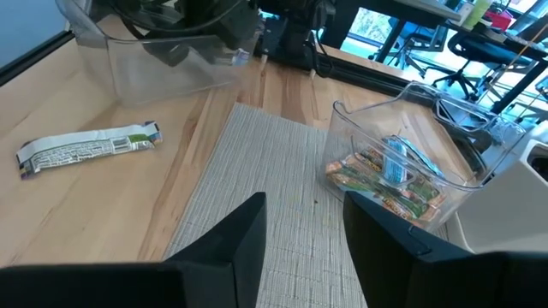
Can you see the grey mat? Answer yes or no.
Yes

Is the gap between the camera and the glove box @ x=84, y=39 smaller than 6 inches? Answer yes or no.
I can't find the glove box in this picture.

What's the distance from my viewpoint to the spot at x=26, y=215? Use inches. Reply in plain English.
Looks like 9.4 inches.

